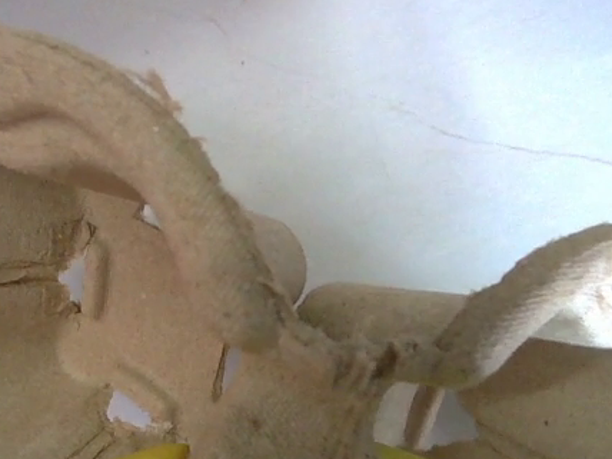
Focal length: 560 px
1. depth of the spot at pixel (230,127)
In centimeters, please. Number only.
15.6
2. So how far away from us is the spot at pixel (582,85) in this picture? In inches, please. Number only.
5.9
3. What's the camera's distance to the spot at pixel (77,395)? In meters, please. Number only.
0.130
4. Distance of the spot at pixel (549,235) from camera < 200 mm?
Yes
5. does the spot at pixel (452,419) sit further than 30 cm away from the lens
No
